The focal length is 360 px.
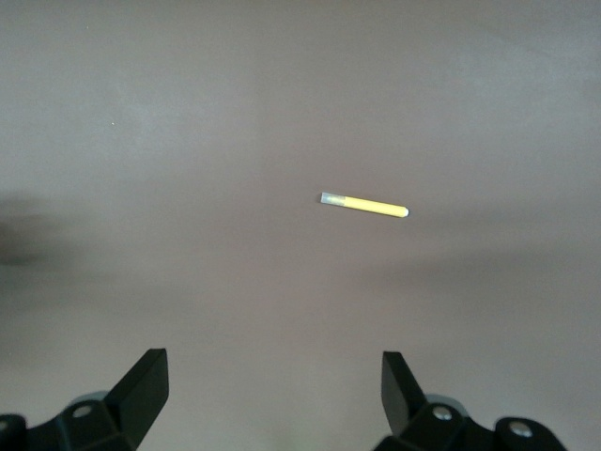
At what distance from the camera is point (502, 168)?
53.5 cm

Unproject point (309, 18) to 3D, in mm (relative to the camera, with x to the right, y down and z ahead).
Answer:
(9, -288, 498)

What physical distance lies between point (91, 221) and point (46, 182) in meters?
0.09

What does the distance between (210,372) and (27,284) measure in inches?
12.83

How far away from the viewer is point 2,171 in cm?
54.3

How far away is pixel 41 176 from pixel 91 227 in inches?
4.11

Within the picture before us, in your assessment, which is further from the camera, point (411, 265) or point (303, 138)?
point (411, 265)

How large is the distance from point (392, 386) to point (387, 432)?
0.59 metres

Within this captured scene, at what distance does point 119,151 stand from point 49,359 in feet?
1.22

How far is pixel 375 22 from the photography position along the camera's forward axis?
1.634 ft

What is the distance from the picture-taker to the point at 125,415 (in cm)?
11.4

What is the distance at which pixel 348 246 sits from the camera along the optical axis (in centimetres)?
56.0

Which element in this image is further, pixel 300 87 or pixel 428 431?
pixel 300 87

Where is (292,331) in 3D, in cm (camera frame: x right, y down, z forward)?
(-1.7, 16.9, 58.8)

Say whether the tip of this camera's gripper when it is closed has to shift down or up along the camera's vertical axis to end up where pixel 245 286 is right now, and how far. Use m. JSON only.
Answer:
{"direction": "down", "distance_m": 0.034}

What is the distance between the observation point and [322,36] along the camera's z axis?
50.2 cm

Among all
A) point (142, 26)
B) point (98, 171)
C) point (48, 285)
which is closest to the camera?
point (142, 26)

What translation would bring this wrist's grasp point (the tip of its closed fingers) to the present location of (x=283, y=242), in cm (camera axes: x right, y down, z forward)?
(-2.0, -3.5, 39.6)

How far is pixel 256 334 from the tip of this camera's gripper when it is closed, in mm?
447

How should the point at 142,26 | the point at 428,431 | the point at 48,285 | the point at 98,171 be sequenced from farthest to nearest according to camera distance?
the point at 48,285 > the point at 98,171 > the point at 142,26 > the point at 428,431

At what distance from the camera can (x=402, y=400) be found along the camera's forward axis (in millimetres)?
117

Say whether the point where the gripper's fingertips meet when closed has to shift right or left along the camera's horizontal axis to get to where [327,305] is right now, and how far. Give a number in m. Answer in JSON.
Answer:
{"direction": "right", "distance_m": 0.050}

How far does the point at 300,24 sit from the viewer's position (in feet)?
1.64

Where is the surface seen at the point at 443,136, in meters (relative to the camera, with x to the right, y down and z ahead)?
(0.205, -0.131, 0.527)

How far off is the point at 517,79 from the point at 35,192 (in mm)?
730

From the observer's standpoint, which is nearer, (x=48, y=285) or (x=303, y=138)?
(x=303, y=138)

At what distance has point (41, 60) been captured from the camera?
0.51 m
